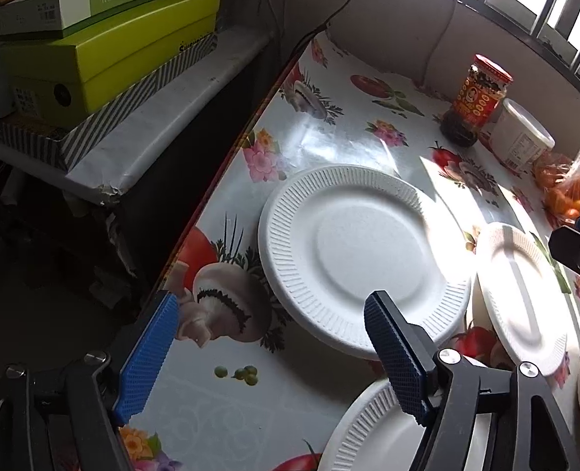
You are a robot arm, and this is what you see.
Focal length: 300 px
what depth is the surface at (175, 163) at
Answer in mm.

~337 mm.

Would you say the surface at (355, 232) is behind the surface at (295, 405), depth-wise, from the camera's view?

Yes.

what is distance of the surface at (209, 390) to the camera
Answer in mm.

~155 mm.

Which of these two is further from the camera: the surface at (220, 470), the surface at (225, 117)?

The surface at (225, 117).

the depth at the surface at (389, 22), in mm?

~440 mm.

What's the straight distance from the surface at (175, 163) over to the surface at (355, 232), in mm?

~228 mm.

